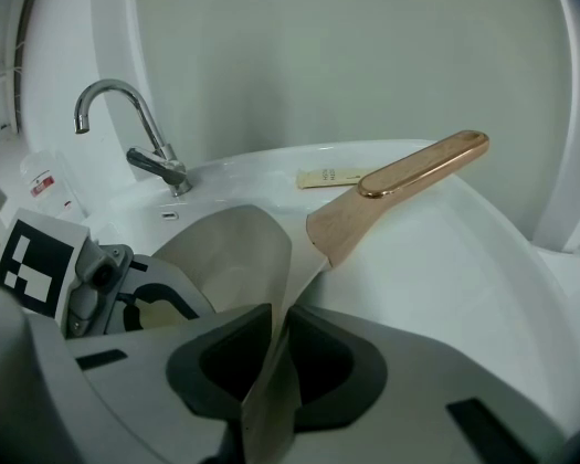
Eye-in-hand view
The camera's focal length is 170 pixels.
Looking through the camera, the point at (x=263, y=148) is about 404 mm away.
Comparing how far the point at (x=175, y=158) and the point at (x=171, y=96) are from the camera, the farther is the point at (x=171, y=96).
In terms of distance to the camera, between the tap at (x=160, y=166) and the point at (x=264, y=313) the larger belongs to the tap at (x=160, y=166).
